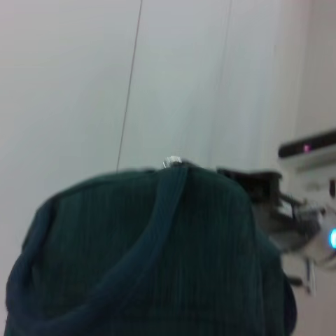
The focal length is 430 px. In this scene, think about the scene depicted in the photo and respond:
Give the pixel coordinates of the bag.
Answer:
(156, 266)

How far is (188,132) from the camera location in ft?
3.190

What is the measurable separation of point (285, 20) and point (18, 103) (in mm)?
1200

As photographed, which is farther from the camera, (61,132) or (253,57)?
(253,57)

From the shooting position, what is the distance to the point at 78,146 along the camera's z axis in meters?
0.661

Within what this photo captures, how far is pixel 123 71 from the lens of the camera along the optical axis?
2.441 feet

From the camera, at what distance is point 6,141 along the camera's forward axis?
1.781ft

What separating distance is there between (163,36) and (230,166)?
47.8 cm

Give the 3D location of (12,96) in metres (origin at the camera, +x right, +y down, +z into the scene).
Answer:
(-0.202, -0.093, 0.545)

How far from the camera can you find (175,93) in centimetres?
90.4

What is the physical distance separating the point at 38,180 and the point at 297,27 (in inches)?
52.85

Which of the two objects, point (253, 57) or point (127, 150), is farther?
point (253, 57)

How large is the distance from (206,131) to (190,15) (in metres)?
0.272

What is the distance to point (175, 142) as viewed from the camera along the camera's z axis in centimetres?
92.6

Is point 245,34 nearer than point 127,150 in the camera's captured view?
No

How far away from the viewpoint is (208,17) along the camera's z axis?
3.290 ft

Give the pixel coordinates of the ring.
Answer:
(172,162)

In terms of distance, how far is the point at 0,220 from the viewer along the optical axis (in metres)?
0.546

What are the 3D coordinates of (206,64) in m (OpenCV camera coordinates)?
(0.091, -0.244, 1.018)
